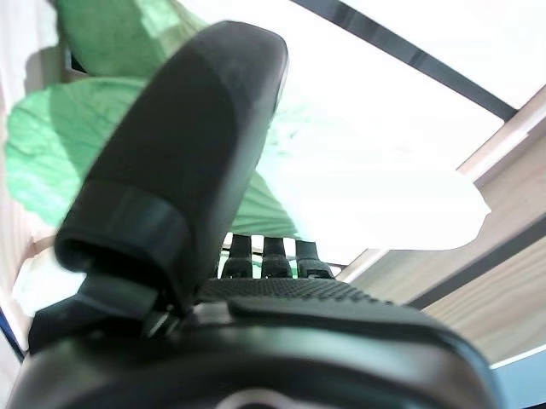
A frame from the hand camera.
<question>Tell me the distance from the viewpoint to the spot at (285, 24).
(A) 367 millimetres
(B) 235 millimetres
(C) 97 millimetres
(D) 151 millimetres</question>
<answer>D</answer>
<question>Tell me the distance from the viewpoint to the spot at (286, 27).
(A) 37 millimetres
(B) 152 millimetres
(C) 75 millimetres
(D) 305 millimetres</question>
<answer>B</answer>
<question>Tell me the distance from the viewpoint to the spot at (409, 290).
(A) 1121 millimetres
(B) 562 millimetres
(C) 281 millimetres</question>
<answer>C</answer>
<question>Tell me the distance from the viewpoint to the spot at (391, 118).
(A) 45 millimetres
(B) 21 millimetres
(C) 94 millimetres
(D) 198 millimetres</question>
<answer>D</answer>
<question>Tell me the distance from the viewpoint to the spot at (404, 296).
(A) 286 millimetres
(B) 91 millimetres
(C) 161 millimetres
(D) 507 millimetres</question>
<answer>A</answer>
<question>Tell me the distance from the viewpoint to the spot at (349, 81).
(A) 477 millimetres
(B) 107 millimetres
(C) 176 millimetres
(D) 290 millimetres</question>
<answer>C</answer>
